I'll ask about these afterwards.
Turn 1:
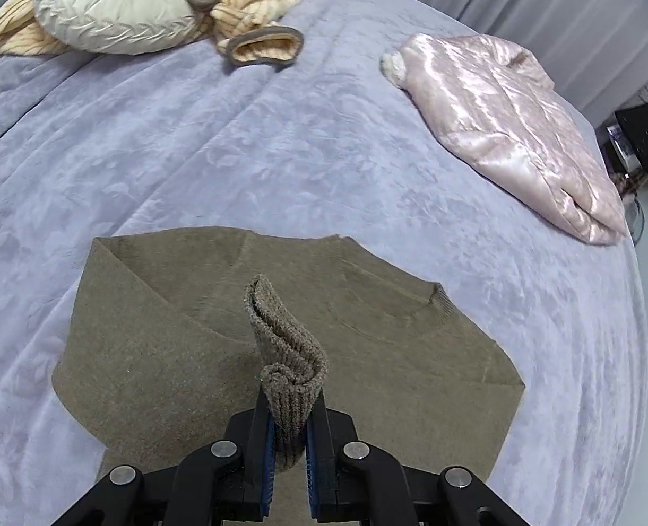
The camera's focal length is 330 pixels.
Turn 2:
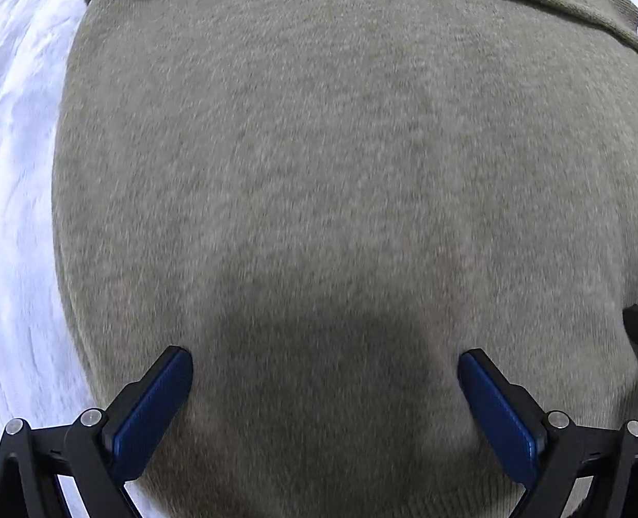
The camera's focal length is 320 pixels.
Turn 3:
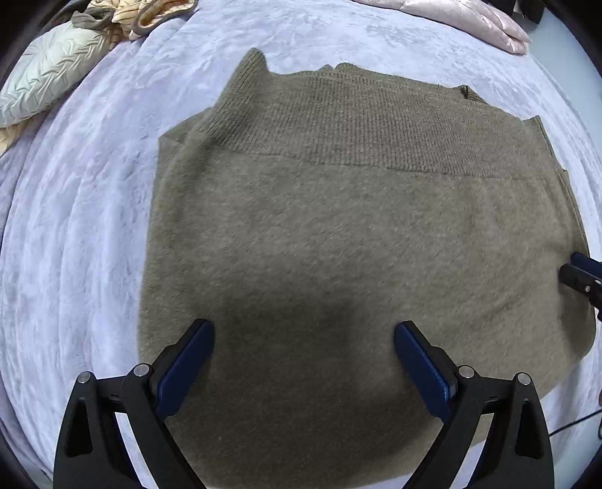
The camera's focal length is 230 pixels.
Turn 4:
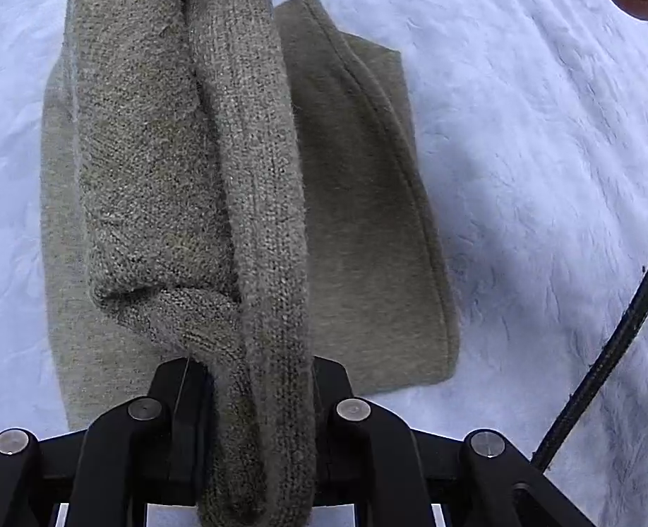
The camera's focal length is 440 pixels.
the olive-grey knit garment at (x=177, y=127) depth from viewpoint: 3.3 inches
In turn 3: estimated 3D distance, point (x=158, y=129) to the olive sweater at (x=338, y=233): 6.5 inches
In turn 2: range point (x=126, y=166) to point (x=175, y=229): 1.3 inches
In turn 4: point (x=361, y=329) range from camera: 11.0 inches
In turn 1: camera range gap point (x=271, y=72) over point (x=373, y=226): 3.1 inches
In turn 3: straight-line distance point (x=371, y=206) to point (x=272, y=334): 3.3 inches
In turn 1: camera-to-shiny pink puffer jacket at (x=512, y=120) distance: 20.5 inches
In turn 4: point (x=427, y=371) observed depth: 11.0 inches
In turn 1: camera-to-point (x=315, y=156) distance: 16.6 inches
